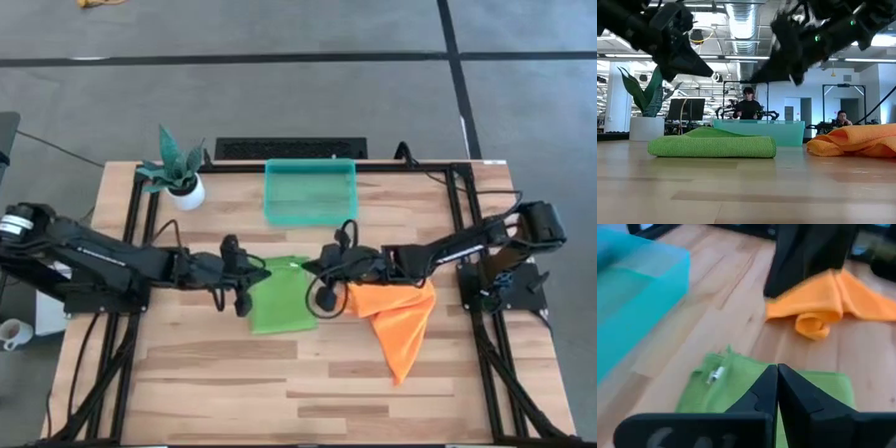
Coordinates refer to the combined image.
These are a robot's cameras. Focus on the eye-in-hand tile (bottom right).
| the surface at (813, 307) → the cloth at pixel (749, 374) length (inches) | 6 |
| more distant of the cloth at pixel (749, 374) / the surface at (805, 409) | cloth at pixel (749, 374) |
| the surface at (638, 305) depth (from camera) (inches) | 10 |
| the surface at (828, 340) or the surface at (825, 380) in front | surface at (825, 380) |
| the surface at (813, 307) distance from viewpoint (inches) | 13 |
